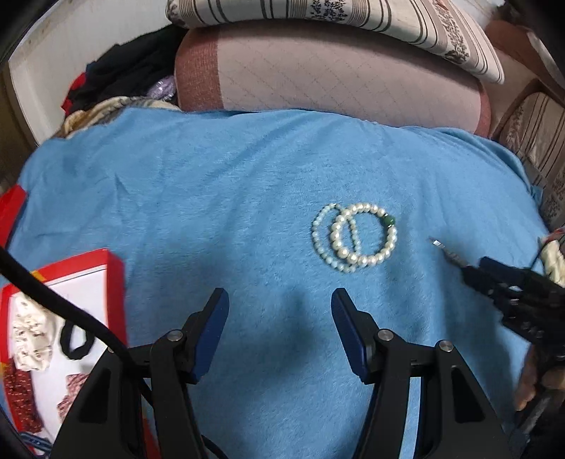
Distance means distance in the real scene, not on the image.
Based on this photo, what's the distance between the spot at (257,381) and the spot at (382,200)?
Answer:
20.6 cm
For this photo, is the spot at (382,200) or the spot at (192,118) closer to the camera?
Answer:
the spot at (382,200)
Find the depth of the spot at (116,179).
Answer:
21.2 cm
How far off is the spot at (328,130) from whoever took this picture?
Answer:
29.1 cm
